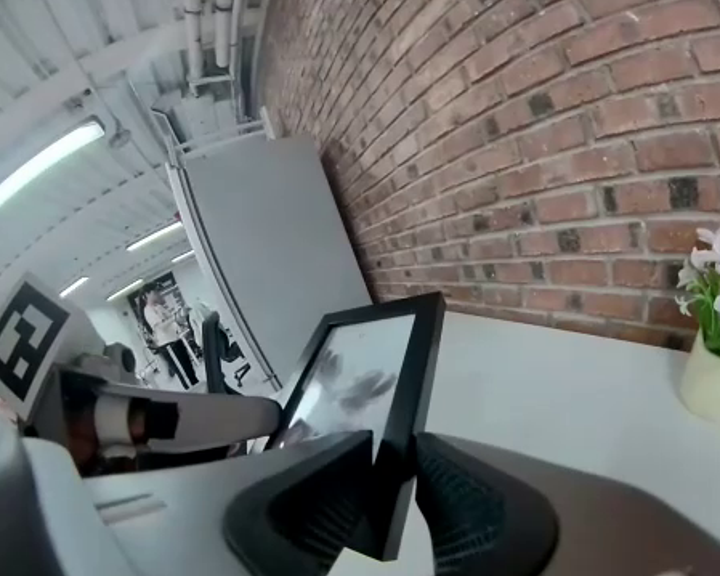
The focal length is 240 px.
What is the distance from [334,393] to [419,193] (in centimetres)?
59.7

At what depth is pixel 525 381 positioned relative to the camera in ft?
0.96

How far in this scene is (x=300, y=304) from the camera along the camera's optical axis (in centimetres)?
89.3

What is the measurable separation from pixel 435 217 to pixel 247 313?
0.68 meters

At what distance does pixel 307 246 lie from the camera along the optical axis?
0.90 m

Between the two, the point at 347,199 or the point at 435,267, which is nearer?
the point at 435,267

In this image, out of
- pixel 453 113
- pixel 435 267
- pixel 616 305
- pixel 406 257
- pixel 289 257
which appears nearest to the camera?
pixel 616 305

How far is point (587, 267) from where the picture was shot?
0.30 meters

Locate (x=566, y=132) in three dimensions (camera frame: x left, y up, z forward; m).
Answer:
(-0.300, 0.249, 0.259)

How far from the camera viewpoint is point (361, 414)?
4.76 inches

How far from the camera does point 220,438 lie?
104 millimetres

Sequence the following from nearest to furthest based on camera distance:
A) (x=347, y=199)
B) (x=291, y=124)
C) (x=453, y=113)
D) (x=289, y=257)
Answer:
(x=453, y=113) < (x=289, y=257) < (x=347, y=199) < (x=291, y=124)

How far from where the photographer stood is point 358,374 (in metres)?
0.14

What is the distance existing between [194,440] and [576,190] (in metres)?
0.51

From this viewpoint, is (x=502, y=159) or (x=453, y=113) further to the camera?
(x=453, y=113)

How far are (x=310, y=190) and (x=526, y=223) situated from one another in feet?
2.49

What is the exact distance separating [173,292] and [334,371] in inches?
237.57

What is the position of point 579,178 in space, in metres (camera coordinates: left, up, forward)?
(-0.327, 0.180, 0.270)

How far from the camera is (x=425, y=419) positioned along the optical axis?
0.361 feet

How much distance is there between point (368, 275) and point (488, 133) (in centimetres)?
79.7

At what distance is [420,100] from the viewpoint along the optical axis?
0.48 m

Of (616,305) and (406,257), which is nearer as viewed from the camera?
(616,305)

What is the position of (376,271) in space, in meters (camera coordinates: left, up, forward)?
(-0.067, 0.069, 1.029)
